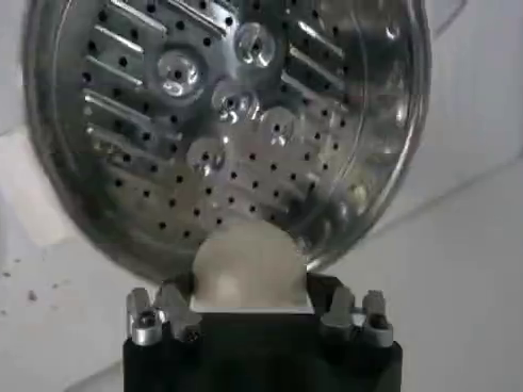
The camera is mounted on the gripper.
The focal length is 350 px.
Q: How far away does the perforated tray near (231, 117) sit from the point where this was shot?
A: Close to 31.9 centimeters.
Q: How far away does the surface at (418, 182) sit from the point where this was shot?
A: Close to 64.4 centimeters.
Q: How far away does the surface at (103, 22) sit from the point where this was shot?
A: Close to 25.9 centimeters.
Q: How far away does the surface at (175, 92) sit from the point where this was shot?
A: Close to 29.6 centimeters.
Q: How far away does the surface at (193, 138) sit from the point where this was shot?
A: Close to 31.2 centimeters.
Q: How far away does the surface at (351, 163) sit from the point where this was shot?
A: Close to 33.9 centimeters.
